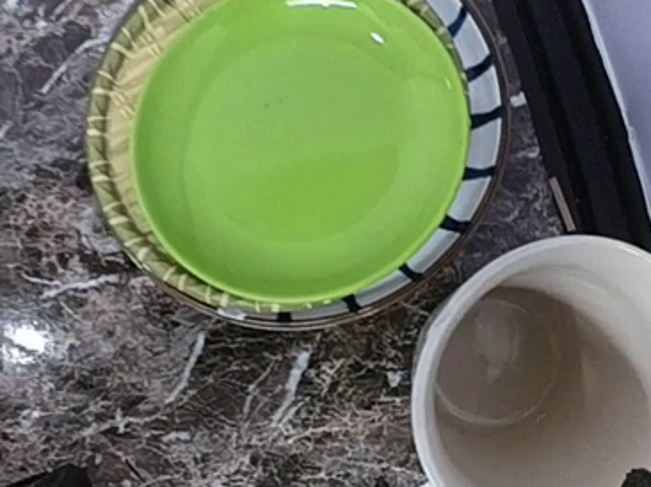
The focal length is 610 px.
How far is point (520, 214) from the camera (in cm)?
30.0
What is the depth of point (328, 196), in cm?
26.0
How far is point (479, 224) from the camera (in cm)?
27.1
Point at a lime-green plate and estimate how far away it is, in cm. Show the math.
Location: (303, 123)
Edges: (132, 140), (466, 140)
Size in pixels = 466 - 132 = 334 px
Real size ≈ 14.9 cm
Distance from the camera = focal length · real size / size in pixels = 610 · 14.9 / 334 = 27.2 cm
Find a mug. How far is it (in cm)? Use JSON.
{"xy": [568, 367], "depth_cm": 27.1}
